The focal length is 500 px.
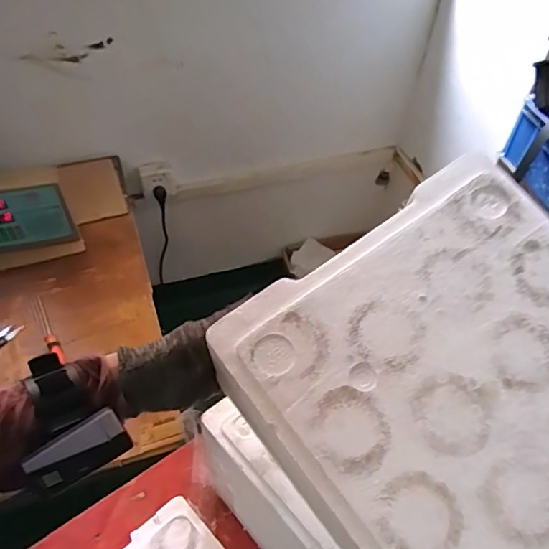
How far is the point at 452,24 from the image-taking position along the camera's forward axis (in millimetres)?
1308

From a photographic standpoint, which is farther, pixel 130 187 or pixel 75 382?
pixel 130 187

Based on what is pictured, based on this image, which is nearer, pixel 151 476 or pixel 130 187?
pixel 151 476

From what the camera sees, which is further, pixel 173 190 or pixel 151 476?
pixel 173 190

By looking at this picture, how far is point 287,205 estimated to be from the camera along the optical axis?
156.2 centimetres

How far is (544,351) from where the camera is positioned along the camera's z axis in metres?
0.361

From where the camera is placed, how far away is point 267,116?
1.390 meters

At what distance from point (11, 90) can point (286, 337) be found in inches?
39.75

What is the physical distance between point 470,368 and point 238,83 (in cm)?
110.7

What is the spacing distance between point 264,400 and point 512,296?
206mm

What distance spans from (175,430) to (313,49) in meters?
0.986

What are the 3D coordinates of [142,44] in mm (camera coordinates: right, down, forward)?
(-278, -481, 1129)

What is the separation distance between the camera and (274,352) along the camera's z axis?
0.355 metres

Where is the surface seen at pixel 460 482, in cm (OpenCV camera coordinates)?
(12.5, 14.1, 32.1)

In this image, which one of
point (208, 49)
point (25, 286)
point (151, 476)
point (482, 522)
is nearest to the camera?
point (482, 522)

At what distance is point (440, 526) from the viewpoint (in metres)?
0.309

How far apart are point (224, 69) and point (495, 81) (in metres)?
0.720

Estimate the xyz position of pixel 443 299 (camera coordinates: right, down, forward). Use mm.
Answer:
(128, 21, 377)

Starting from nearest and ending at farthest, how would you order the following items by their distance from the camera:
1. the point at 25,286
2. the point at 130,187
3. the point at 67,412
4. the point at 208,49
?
the point at 67,412
the point at 25,286
the point at 208,49
the point at 130,187

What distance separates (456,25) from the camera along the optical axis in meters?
1.309

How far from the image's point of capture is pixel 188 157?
54.24 inches

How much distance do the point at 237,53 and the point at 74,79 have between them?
370 millimetres

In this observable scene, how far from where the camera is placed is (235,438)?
0.536 meters
